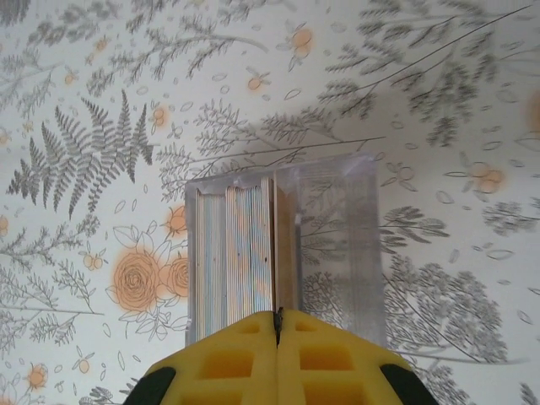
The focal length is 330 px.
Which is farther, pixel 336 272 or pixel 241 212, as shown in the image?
pixel 336 272

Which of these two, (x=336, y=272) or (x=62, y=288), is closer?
(x=336, y=272)

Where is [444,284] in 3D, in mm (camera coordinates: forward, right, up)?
(175, 92, -44)

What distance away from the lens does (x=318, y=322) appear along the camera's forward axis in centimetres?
8.1

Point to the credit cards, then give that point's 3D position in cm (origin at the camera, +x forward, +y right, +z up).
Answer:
(232, 254), at (14.5, -1.8, -2.3)

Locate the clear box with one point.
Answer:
(338, 237)

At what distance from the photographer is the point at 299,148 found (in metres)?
0.210

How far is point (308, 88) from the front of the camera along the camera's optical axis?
0.213 meters

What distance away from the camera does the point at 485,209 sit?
0.173m

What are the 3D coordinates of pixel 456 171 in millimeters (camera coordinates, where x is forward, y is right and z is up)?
(179, 101, 17)

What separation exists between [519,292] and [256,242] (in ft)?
0.449

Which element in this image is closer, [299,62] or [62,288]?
[299,62]

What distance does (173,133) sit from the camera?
242 mm

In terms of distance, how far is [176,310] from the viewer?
0.224 metres

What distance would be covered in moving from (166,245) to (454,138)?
0.639ft

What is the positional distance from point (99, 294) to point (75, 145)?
0.411ft

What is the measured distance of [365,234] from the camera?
19.1cm

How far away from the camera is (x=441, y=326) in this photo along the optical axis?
17.3 cm
